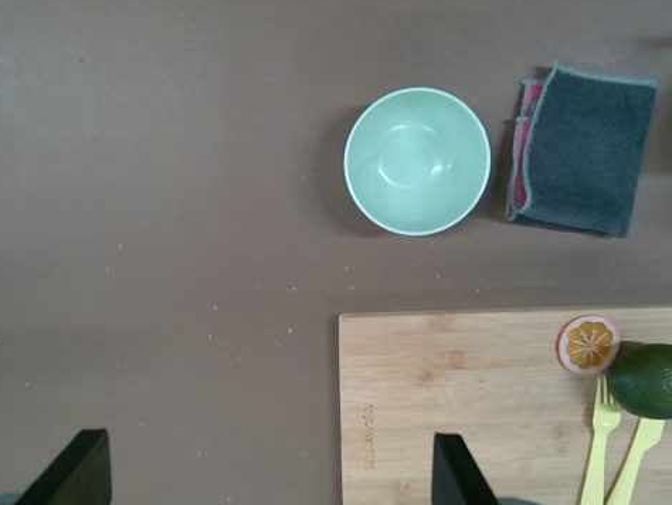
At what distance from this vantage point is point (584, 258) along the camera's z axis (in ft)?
1.716

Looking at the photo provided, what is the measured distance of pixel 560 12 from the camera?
0.485 m

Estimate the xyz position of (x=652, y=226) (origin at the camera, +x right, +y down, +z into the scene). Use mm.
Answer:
(295, -25, 520)

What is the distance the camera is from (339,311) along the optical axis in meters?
0.524

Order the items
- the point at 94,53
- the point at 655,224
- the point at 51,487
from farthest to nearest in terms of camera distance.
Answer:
the point at 655,224 → the point at 94,53 → the point at 51,487

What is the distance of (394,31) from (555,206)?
20.6 centimetres

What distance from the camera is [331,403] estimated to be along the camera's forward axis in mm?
540

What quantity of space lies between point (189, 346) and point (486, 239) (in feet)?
0.986

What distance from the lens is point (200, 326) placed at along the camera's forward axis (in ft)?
1.714

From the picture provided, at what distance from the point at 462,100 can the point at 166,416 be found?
1.354 feet

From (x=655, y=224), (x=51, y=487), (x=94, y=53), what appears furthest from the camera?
(x=655, y=224)

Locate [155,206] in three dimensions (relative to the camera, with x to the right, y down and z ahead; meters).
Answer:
(-0.168, -0.043, 0.501)

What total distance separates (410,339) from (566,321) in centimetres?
14.6

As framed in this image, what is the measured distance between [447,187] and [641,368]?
0.226m

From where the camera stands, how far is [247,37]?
0.479m

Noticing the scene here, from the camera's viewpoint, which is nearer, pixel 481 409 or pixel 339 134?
pixel 339 134

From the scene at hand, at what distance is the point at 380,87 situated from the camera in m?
0.490

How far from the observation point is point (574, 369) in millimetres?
524

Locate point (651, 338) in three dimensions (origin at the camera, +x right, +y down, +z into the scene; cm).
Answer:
(29.5, 8.0, 52.4)

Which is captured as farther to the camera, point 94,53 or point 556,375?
point 556,375

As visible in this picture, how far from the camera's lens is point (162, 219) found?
50.3 centimetres

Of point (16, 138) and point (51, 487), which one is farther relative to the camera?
point (16, 138)

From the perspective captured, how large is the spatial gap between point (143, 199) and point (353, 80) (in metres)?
0.220
